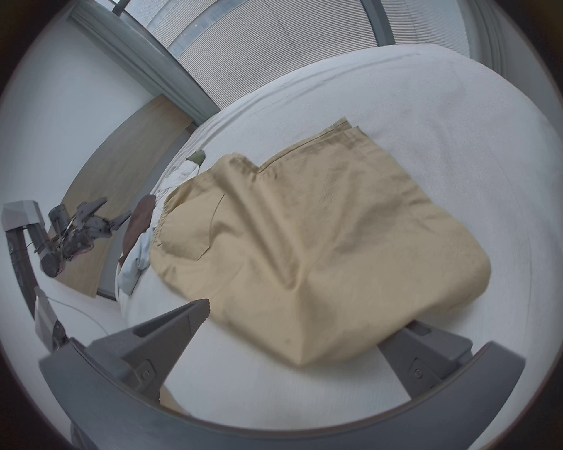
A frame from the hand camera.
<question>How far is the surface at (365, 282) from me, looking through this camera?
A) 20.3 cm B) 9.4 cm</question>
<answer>B</answer>
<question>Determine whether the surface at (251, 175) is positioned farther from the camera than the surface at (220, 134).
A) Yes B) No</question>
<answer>B</answer>
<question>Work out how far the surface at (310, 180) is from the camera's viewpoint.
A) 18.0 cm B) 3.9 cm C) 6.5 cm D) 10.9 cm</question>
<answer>A</answer>
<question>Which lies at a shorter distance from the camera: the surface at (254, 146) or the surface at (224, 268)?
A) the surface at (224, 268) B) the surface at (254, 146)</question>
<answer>A</answer>
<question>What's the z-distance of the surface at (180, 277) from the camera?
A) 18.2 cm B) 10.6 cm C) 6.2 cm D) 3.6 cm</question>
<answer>A</answer>
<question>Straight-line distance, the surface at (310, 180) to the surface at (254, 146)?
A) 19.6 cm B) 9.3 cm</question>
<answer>A</answer>
